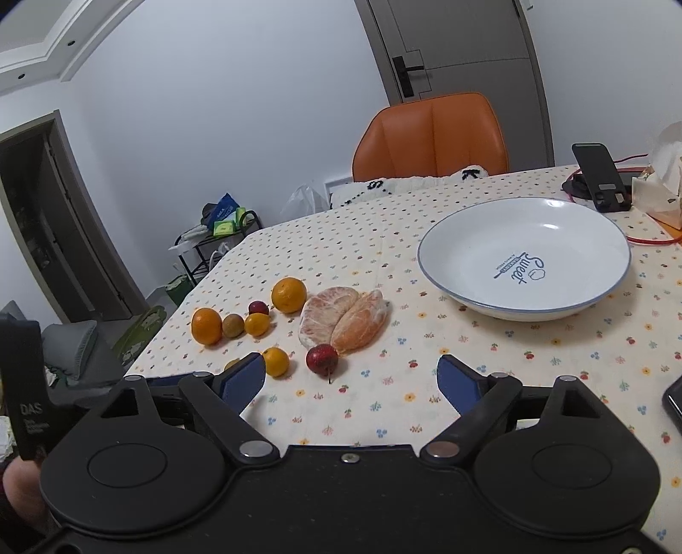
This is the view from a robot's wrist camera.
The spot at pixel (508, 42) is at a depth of 118.0 centimetres.
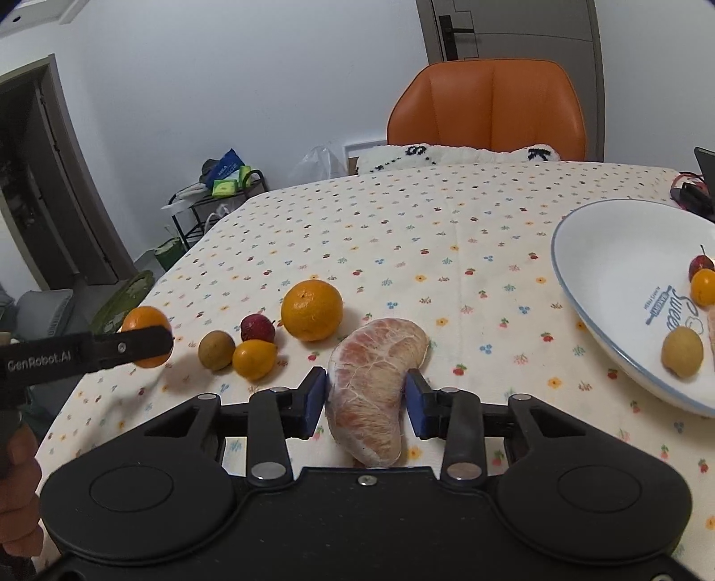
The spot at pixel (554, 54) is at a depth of 107.6 centimetres.
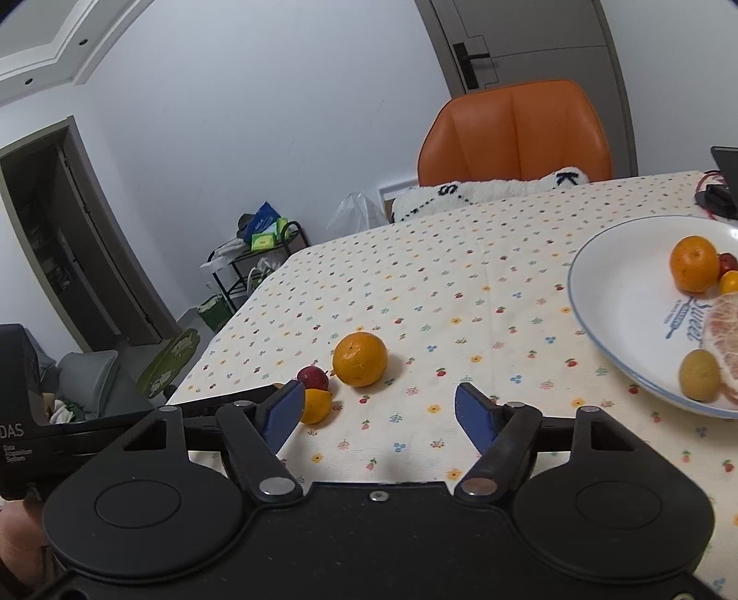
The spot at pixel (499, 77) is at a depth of 125.9 centimetres.
